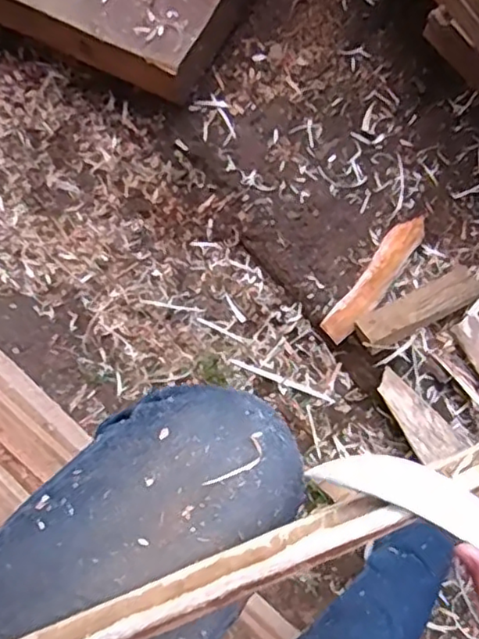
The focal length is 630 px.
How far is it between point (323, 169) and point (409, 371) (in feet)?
1.303

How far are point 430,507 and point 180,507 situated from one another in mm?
138

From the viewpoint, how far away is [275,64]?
1206 mm

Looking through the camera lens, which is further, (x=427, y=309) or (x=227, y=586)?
(x=427, y=309)

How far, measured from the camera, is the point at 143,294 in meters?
1.193

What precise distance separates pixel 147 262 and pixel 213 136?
257 millimetres

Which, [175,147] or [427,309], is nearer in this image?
[427,309]

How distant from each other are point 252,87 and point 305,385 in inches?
21.42

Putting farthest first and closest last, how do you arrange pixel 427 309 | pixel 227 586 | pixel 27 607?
pixel 427 309
pixel 27 607
pixel 227 586

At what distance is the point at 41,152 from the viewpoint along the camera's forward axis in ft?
4.273

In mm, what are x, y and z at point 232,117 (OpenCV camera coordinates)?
(-6, -353, 1182)

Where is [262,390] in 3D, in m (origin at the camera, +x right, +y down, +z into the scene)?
(0.044, 0.133, 1.142)

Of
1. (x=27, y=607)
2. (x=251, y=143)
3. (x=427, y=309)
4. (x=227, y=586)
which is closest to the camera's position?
(x=227, y=586)

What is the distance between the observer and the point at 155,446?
0.371 m

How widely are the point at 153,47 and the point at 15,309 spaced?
48.6 cm

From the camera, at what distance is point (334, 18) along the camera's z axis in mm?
1201

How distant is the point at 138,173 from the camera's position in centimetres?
124.8

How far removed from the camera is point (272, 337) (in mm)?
1141

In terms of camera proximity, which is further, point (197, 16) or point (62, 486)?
point (197, 16)

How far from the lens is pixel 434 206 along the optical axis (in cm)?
110.8

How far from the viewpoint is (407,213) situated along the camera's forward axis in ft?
3.633

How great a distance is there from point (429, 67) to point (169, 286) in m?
0.614

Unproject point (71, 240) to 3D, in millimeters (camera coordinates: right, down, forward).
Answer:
(-300, -137, 1222)
